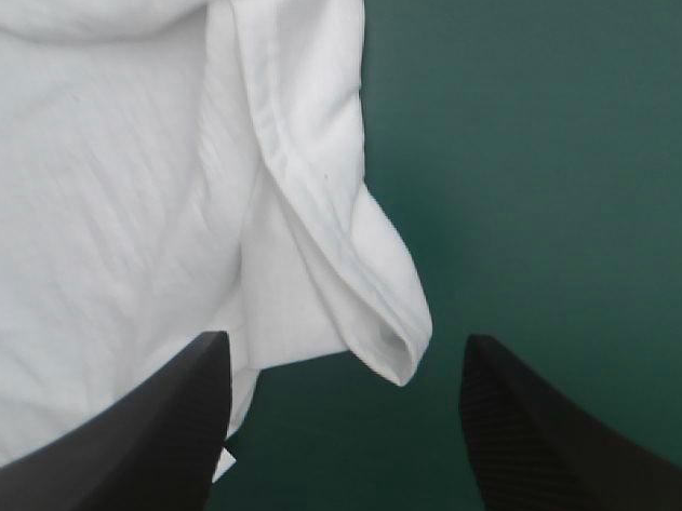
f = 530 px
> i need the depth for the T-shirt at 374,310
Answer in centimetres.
23.7 centimetres
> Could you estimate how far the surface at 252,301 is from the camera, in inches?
9.7 inches
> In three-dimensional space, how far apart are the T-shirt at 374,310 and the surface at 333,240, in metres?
0.038 metres
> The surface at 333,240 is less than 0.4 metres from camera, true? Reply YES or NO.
YES
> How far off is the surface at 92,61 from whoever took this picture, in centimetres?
26.0 centimetres
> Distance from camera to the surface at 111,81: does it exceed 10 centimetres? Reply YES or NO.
YES
